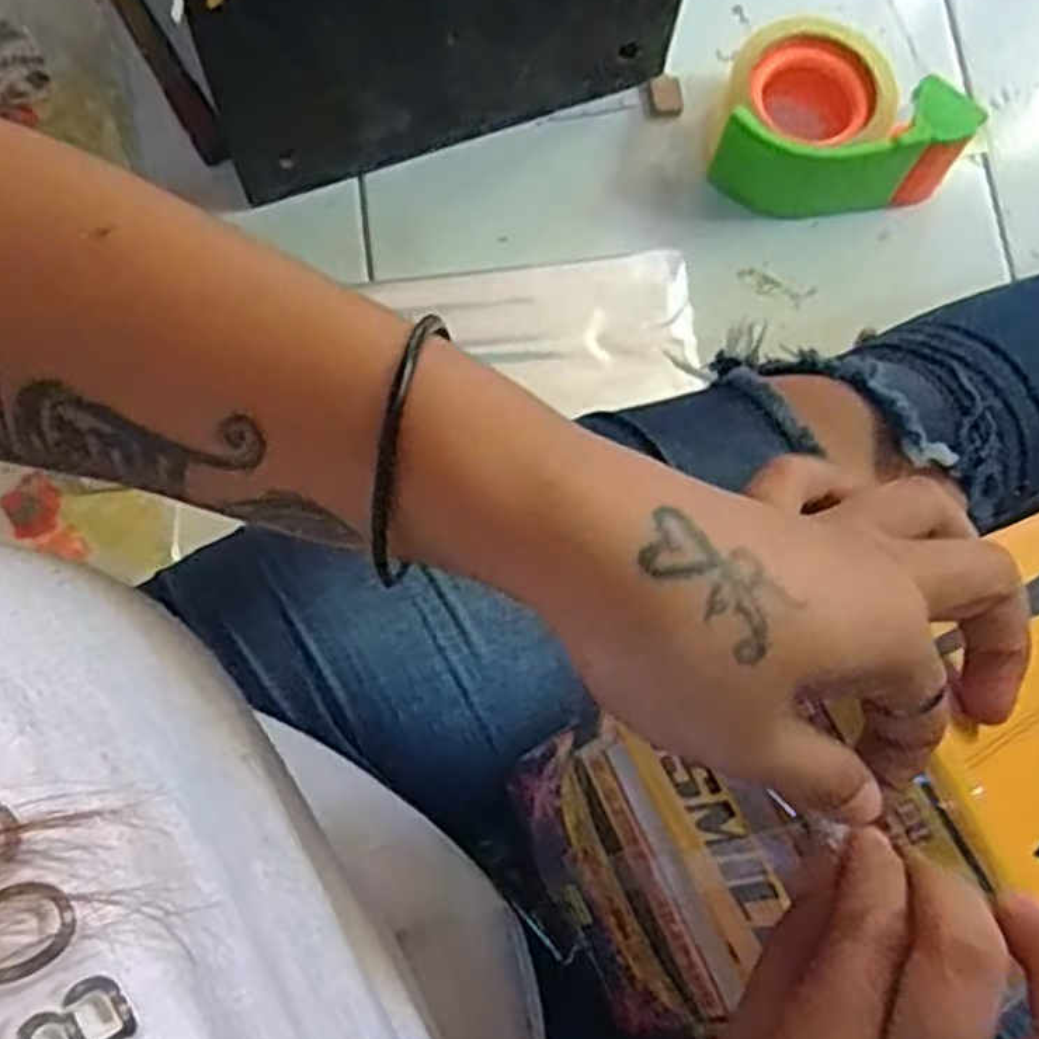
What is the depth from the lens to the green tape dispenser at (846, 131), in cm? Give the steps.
Opposite edges: (717, 119), (987, 117)
Real size across the view ≈ 16.7 cm
Size in the image = √((987 − 717)² + (119 − 117)²) = 270 px
Focal length ≈ 970 px
Distance from the camera = focal length × real size ÷ size in the image = 970 × 16.7 ÷ 270 = 60.0 cm
